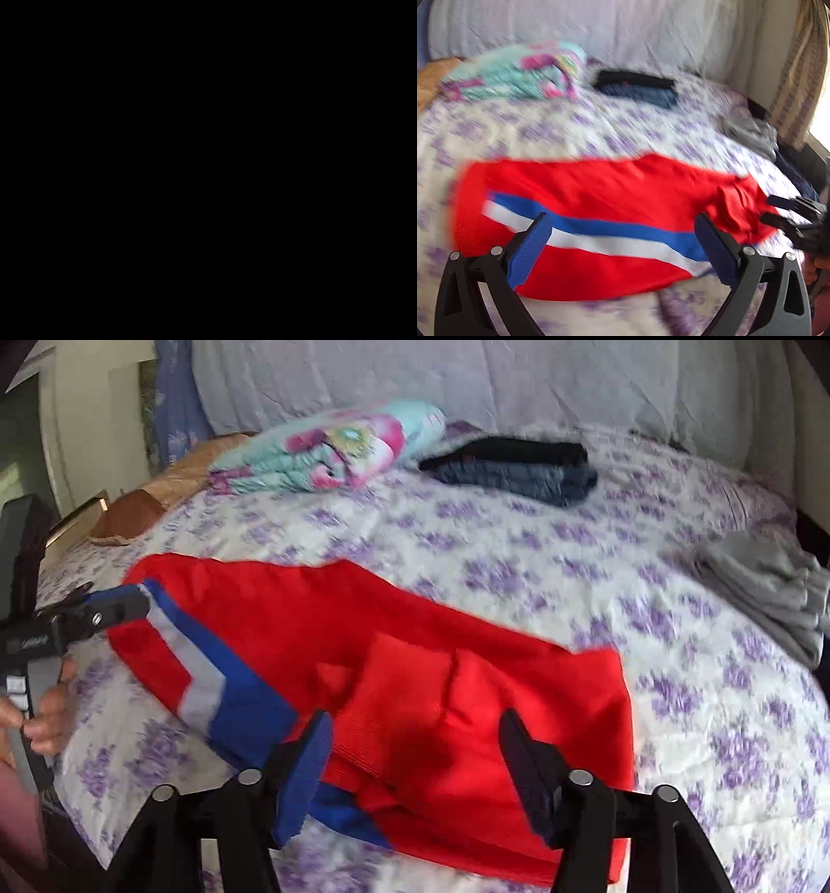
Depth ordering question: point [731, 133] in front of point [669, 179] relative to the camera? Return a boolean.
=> False
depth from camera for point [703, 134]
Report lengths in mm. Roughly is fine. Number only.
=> 469
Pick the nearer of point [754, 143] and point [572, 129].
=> point [572, 129]
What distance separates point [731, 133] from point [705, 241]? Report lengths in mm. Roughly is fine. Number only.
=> 590
